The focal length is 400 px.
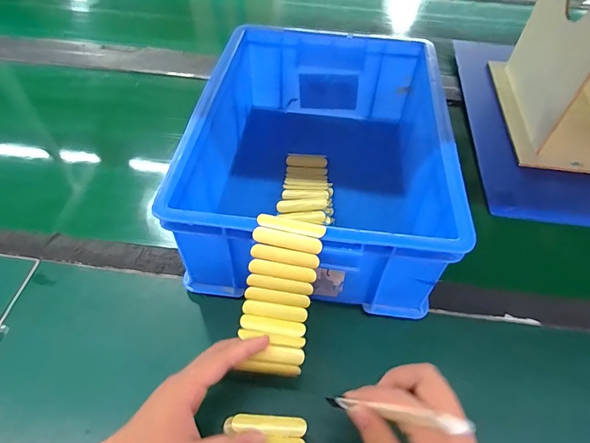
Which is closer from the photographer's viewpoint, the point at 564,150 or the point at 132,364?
the point at 132,364

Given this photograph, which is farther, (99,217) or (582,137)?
(99,217)

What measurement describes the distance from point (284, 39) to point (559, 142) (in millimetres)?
491

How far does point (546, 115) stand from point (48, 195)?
2.366 metres

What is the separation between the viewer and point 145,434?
297 mm

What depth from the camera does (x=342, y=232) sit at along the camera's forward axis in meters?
0.357

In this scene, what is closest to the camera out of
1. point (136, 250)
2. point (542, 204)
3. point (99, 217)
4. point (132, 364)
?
point (132, 364)

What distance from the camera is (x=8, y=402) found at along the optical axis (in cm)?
41.0

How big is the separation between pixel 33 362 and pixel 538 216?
67.6cm

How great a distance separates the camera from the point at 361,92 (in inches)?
26.61

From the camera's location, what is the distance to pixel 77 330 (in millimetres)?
456

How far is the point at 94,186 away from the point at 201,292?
2002 mm

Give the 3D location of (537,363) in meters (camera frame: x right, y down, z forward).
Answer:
(0.275, 0.161, 0.448)

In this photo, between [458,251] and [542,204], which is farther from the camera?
[542,204]

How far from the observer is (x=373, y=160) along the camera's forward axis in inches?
26.56

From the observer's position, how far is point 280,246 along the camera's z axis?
0.362 meters

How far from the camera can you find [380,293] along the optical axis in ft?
1.418

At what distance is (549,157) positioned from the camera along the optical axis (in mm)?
654

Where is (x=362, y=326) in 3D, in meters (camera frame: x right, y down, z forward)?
(0.081, 0.125, 0.471)

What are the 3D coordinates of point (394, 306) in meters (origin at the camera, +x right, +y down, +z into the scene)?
(0.114, 0.098, 0.453)

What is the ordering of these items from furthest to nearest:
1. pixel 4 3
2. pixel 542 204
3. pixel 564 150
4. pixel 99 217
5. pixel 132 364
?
pixel 99 217 → pixel 4 3 → pixel 564 150 → pixel 542 204 → pixel 132 364

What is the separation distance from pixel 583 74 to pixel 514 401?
442 millimetres

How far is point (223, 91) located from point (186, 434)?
1.342 ft
